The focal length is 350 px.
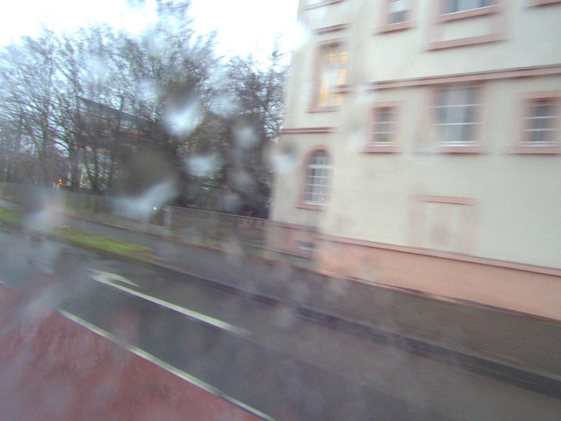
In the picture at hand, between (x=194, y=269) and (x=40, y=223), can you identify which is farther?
(x=40, y=223)

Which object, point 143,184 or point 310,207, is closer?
point 310,207

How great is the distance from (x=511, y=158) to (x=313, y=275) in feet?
16.5

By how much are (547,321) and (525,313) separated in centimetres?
36

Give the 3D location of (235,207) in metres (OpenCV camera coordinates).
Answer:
(-2.55, -0.16, 19.88)

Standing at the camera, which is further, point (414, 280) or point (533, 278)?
point (414, 280)

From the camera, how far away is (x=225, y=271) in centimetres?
831

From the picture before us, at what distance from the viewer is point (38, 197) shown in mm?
22511

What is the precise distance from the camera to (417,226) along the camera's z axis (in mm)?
7846

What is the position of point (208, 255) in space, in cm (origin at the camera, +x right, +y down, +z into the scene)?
(-220, 132, 1064)

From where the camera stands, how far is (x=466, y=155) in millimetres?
7415

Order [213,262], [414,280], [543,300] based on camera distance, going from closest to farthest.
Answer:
[543,300] → [414,280] → [213,262]

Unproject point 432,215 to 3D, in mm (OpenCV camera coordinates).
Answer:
(3424, 117, 7683)

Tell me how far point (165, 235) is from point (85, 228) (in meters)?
3.65

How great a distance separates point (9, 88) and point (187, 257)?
52.8ft

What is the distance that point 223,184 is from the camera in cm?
1849

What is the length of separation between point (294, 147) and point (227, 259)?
6.01 meters

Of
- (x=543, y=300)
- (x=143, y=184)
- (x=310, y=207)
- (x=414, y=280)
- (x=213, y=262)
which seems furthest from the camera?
(x=143, y=184)

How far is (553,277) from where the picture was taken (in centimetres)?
642

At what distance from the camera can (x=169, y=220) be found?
1326 centimetres

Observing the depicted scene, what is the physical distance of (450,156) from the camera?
7586mm

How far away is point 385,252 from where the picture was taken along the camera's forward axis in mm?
8172

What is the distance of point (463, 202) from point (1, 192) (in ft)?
113
